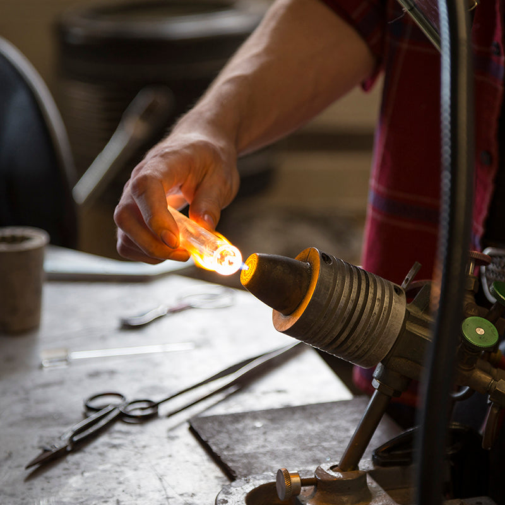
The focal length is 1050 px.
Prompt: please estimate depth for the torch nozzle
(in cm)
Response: In this image, the depth of the torch nozzle is roughly 77.9cm.

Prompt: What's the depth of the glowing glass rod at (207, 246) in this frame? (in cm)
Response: The camera is separated from the glowing glass rod at (207, 246) by 89.3cm.

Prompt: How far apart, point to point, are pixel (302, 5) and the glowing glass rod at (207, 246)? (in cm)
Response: Going straight from pixel (302, 5) to the glowing glass rod at (207, 246) covers 36.3cm.

